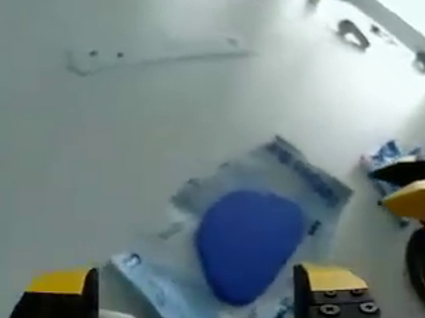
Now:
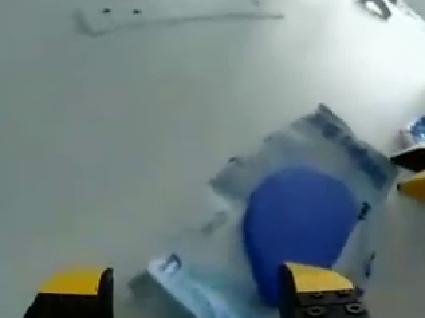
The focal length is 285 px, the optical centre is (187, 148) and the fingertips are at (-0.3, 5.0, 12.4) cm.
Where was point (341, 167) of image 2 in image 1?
[295, 189]
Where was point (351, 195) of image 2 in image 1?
[302, 213]
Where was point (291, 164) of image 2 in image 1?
[244, 186]
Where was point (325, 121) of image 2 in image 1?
[280, 149]
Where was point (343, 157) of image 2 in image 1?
[298, 180]
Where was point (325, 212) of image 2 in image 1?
[273, 228]
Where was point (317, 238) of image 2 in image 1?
[264, 249]
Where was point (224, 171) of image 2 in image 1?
[183, 190]
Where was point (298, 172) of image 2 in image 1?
[249, 193]
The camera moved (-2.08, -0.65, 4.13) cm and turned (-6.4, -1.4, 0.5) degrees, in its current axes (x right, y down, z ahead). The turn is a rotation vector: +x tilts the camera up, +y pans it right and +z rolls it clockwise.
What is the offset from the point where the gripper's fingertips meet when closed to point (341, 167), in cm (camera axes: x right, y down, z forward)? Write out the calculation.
Same point in image 1: (295, 189)
Lens distortion: too large to triangulate
Estimated depth ≈ 21.5 cm
Right of the camera ≈ 13.0 cm
Down from the camera ≈ 1.5 cm
Offset = (right, down, depth) − fingertips = (13.0, 1.5, 21.5) − (-0.3, 5.0, 12.4) = (13.3, -3.5, 9.1) cm
Between the fingers? no
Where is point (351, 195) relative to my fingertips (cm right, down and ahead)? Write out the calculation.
Same point in image 1: (302, 213)
Lens distortion: too large to triangulate
Estimated depth ≈ 20.1 cm
Right of the camera ≈ 13.3 cm
Down from the camera ≈ 3.7 cm
Offset = (right, down, depth) − fingertips = (13.3, 3.7, 20.1) − (-0.3, 5.0, 12.4) = (13.6, -1.3, 7.7) cm
Between the fingers? no
